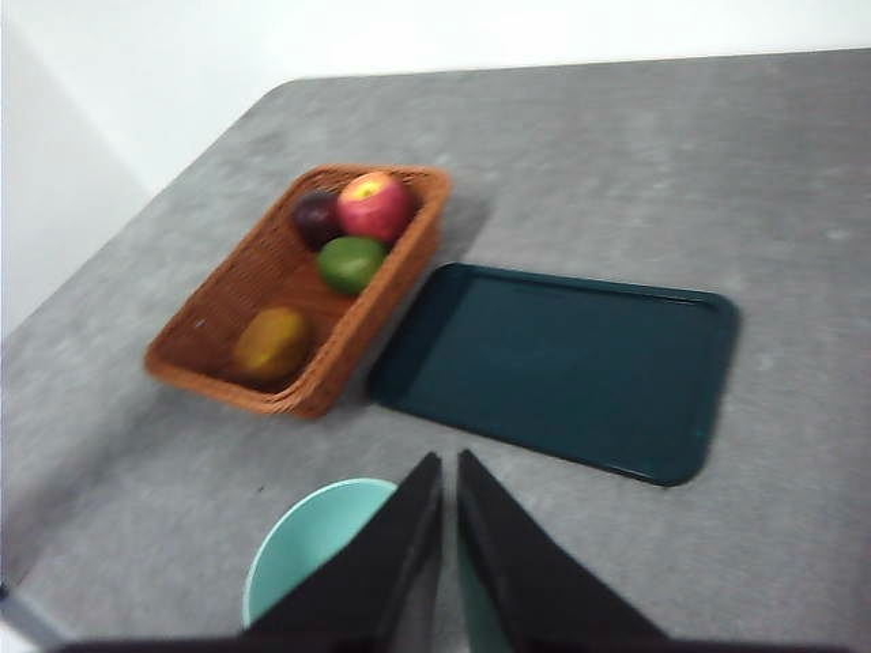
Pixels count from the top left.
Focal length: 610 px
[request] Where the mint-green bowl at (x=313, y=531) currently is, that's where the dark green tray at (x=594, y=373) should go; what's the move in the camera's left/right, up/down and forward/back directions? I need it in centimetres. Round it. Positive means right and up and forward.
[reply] [-20, -10, -5]
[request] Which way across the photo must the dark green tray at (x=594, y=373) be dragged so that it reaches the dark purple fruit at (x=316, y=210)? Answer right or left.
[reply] left
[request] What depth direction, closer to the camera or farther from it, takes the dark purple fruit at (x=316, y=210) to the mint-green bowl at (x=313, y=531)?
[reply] closer
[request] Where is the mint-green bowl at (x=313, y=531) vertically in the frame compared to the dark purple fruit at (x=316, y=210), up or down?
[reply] down
